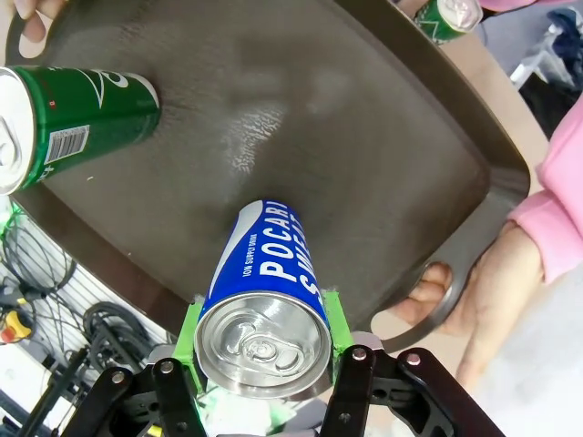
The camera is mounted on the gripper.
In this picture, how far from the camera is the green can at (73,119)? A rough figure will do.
about 11 centimetres
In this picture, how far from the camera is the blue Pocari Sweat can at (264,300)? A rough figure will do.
about 11 centimetres
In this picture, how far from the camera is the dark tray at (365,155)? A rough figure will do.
about 23 centimetres
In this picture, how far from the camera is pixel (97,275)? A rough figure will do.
about 22 centimetres
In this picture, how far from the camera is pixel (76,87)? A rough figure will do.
about 11 centimetres
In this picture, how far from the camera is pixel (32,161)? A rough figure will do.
about 9 centimetres
